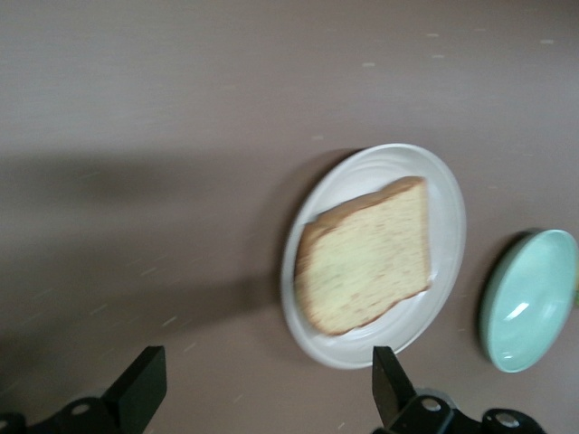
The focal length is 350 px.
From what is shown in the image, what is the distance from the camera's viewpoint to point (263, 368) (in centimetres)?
30.0

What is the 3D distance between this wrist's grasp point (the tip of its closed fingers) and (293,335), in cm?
12.6

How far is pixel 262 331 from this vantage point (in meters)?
0.29

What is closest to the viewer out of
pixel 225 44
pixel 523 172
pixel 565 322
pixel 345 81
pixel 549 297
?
pixel 225 44

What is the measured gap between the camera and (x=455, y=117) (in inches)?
13.80

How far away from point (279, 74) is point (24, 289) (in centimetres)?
21.3

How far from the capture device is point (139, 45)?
0.678 feet

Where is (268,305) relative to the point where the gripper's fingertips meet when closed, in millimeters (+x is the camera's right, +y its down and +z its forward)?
(-10, 7, 126)

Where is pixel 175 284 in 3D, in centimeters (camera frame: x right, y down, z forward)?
(-8.2, 4.5, 24.8)

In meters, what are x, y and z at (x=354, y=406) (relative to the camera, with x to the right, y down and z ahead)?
(0.065, 0.196, 0.368)

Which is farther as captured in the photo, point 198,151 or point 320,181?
point 320,181

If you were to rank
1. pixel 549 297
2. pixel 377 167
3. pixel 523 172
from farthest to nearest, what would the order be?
1. pixel 549 297
2. pixel 523 172
3. pixel 377 167

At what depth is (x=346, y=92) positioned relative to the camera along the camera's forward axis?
282 mm

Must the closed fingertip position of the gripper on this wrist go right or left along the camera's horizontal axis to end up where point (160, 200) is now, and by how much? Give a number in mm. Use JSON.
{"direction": "left", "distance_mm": 77}

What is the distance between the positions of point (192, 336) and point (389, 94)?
257 millimetres

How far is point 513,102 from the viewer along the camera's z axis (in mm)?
393

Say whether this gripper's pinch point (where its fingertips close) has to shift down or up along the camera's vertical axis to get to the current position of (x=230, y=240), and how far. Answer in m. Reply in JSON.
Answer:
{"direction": "up", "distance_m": 0.048}

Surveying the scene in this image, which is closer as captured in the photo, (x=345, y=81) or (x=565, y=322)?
(x=345, y=81)

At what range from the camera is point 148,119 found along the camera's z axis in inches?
8.55

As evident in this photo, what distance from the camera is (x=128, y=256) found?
0.748ft

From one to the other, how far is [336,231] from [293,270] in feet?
0.15

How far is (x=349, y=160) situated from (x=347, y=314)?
5.36 inches

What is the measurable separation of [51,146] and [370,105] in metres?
0.23

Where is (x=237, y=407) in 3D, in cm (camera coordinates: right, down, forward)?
(-4.7, 15.8, 29.5)

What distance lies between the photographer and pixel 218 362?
277 millimetres

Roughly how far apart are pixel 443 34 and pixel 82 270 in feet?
1.16

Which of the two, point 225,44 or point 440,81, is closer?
point 225,44
